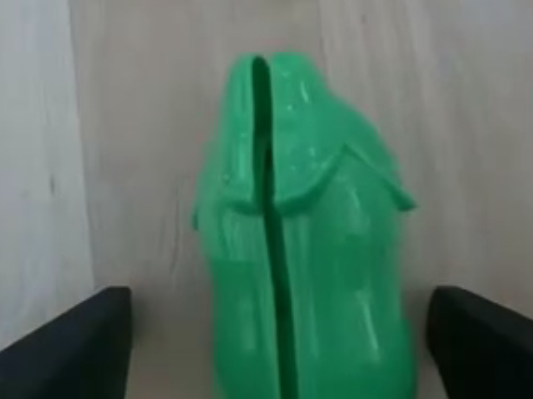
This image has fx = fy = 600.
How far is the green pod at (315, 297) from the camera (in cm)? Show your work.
Real size ≈ 2.7 cm
Edges: (213, 301), (402, 295)
Apparent size = √((402 − 213)² + (301 − 295)²) = 189 px
Depth = focal length × real size ÷ apparent size = 600 × 2.7 ÷ 189 = 8.6 cm
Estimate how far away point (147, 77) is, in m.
0.106
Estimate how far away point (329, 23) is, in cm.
10.6
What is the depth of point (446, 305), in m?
0.100
